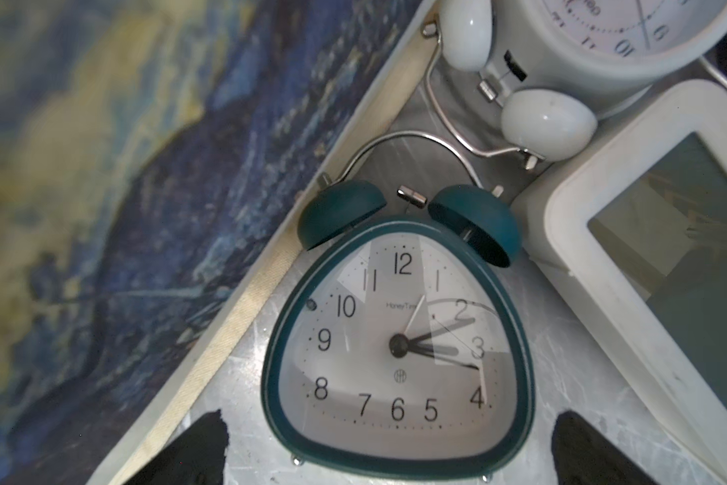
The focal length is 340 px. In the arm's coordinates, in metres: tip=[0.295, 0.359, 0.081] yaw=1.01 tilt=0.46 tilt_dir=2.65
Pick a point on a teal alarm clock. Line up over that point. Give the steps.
Teal alarm clock: at (397, 370)
Where the gripper would land: (393, 400)
Offset right in the picture: about 0.001 m
Offset up in the picture: about 0.009 m
Picture right, in the arm's axes = (cos(yaw), sin(yaw)) = (cos(1.01), sin(1.01)) = (0.532, 0.847)
Picture up, in the arm's axes = (-sin(yaw), cos(yaw)) = (-0.847, 0.532)
Move = offset right * picture right + offset up * picture up = 0.001 * (0.532, 0.847) + 0.009 * (-0.847, 0.532) = (-0.007, 0.006) m
Goal = tip + move = (0.295, 0.359) + (-0.007, 0.006) = (0.288, 0.365) m
Length of the move = sqrt((-0.007)^2 + 0.006^2) = 0.009 m
Lined up before the move (within 0.02 m)? 0.009 < 0.02, so yes
